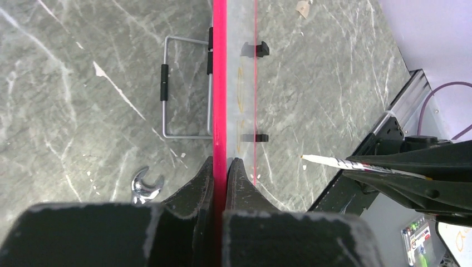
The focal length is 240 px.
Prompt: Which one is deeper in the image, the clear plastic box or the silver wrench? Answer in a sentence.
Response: Of the silver wrench and the clear plastic box, the one sitting further away is the clear plastic box.

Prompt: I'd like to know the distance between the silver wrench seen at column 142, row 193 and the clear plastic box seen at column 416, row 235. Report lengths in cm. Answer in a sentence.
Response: The silver wrench seen at column 142, row 193 and the clear plastic box seen at column 416, row 235 sit about 70.7 centimetres from each other.

